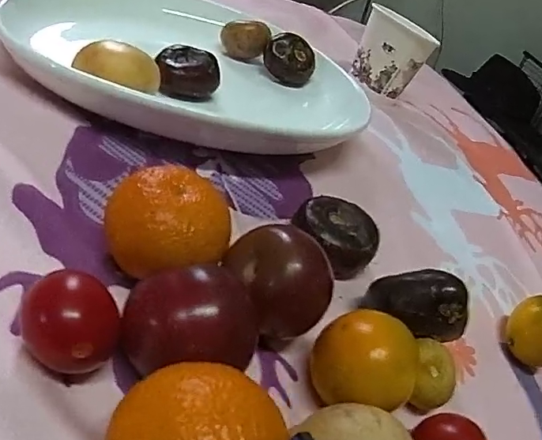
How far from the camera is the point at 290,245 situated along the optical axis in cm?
16.2

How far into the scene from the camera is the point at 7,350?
0.411ft

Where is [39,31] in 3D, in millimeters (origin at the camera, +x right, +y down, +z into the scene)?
(-146, -136, 289)

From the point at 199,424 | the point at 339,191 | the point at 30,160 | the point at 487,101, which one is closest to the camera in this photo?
the point at 199,424

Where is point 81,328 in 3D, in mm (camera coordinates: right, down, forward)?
(-50, 29, 120)

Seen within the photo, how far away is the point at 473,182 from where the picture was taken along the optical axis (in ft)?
1.298

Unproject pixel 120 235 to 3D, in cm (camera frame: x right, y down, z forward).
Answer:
(-4.9, 0.4, 15.5)

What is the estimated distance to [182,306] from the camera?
5.04 inches

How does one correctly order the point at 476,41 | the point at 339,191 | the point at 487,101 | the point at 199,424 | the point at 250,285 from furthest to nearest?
the point at 476,41 > the point at 487,101 > the point at 339,191 > the point at 250,285 > the point at 199,424

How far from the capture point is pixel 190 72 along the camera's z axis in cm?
27.8

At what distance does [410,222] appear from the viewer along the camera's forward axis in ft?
0.980

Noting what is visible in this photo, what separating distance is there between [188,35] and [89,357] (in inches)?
12.82

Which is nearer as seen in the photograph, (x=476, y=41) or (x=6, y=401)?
(x=6, y=401)

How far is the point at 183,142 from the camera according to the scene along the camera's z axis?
0.839 feet

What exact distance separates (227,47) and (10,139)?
0.727ft

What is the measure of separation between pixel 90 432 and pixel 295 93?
0.306m

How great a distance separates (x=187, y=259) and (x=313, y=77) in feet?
0.897

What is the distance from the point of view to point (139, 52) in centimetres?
23.5

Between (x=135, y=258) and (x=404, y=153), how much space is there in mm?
281

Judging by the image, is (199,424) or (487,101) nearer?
(199,424)

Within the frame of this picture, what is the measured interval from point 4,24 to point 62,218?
15.5 cm

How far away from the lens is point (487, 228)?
13.51 inches
